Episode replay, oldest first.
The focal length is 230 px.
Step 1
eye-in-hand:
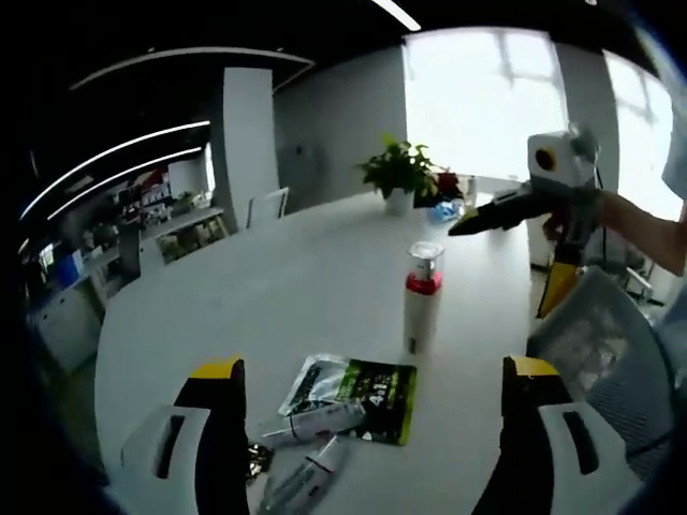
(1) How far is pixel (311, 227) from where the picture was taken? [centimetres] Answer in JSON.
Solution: {"answer_cm": 96.0}
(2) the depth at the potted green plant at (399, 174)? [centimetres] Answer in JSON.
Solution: {"answer_cm": 94.8}
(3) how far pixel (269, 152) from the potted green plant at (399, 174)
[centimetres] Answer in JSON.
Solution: {"answer_cm": 221.4}
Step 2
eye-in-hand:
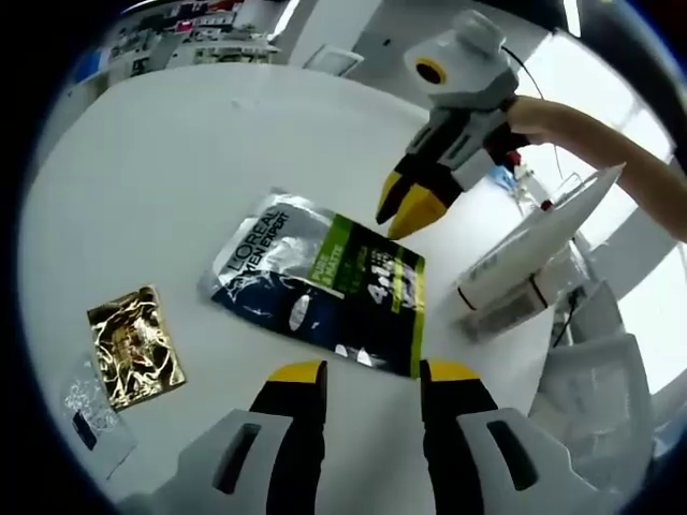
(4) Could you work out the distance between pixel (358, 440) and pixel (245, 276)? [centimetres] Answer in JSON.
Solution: {"answer_cm": 12.4}
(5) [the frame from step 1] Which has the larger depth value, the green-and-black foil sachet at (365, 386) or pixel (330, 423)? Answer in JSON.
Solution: {"answer": "green-and-black foil sachet at (365, 386)"}
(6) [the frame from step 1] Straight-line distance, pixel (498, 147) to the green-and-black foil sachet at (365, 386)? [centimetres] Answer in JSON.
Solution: {"answer_cm": 227.7}
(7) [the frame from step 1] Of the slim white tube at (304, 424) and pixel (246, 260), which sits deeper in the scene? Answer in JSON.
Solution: {"answer": "pixel (246, 260)"}
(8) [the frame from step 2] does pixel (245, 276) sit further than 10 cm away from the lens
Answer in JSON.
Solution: {"answer": true}
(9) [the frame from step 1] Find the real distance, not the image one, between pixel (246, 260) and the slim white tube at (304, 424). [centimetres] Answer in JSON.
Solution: {"answer_cm": 60.2}
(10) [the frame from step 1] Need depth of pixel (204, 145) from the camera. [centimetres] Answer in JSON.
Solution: {"answer_cm": 363.8}
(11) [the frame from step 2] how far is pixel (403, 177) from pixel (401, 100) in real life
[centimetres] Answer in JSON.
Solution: {"answer_cm": 118.7}
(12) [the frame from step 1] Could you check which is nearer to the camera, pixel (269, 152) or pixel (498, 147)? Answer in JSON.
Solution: {"answer": "pixel (498, 147)"}
